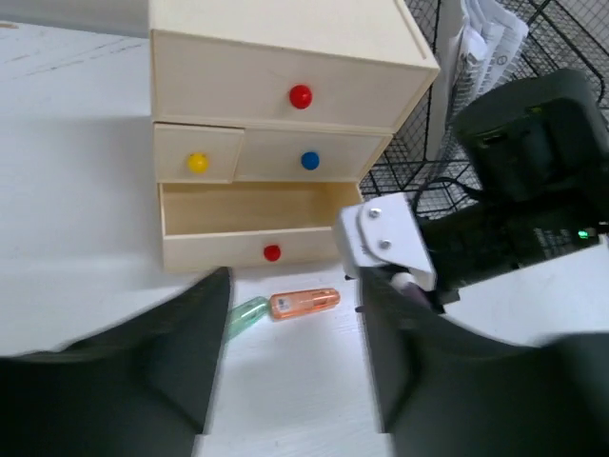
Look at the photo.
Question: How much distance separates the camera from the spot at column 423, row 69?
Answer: Around 12.2 in.

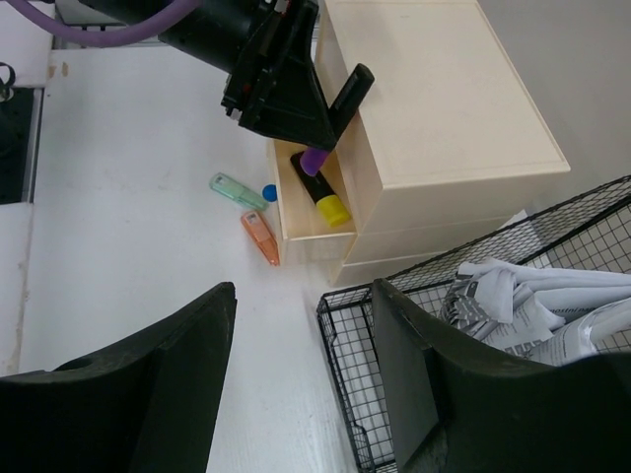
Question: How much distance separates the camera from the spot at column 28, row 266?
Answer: Around 18.4 in.

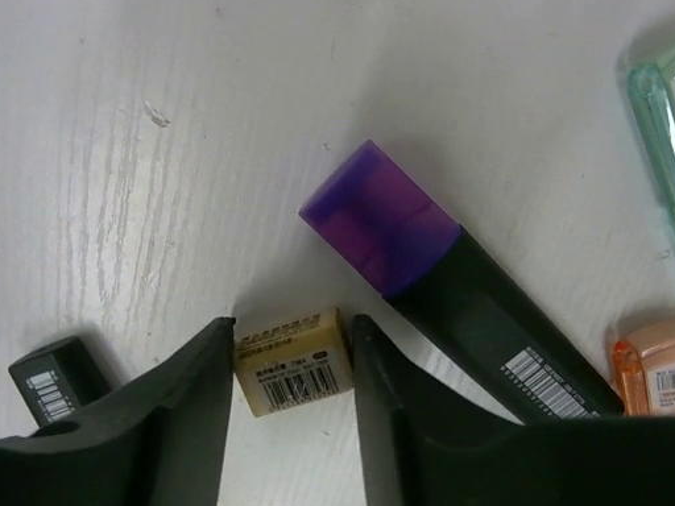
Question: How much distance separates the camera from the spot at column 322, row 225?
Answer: Around 5.1 in.

